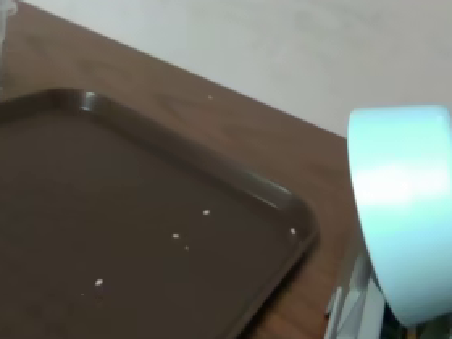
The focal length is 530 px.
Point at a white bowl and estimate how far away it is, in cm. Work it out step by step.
Pixel: (414, 178)
Edge pixels: (392, 108), (448, 312)
Apparent span = sqrt((448 - 392)^2 + (312 - 108)^2) = 212 px
Physical span: about 10.1 cm
Distance = focal length * physical span / apparent span = 530 * 10.1 / 212 = 25.2 cm
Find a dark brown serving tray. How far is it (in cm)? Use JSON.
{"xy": [34, 210], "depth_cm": 37.7}
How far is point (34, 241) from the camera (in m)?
0.35
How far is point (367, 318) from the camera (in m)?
0.22
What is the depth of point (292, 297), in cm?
37.0
